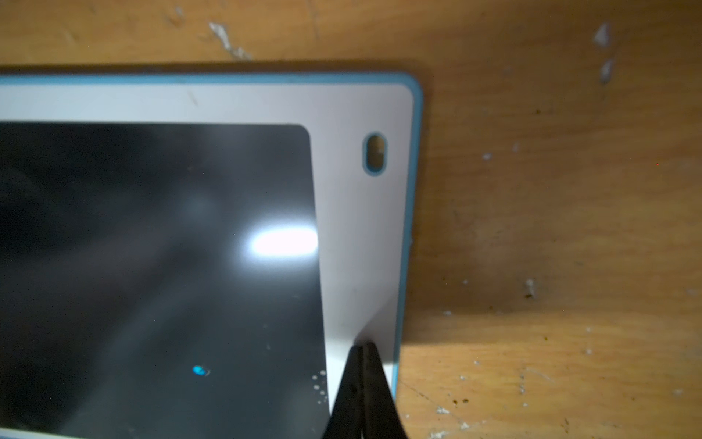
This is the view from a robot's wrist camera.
Distance of the surface at column 219, row 391 relative to the surface at column 352, row 191?
=> 4.2 inches
I need to know: is the surface at column 506, row 395 nearer the camera than the surface at column 123, row 139 is? Yes or no?
=> no
Depth of the surface at column 141, row 361 from the viewer?
=> 4.1 inches
Tell me the distance from the viewpoint to the surface at column 219, row 391.
=> 4.3 inches
depth of the surface at column 593, row 367
=> 3.6 inches
Between the surface at column 130, row 392 and the surface at column 352, row 191, which is further from where the shot was taken?
=> the surface at column 130, row 392
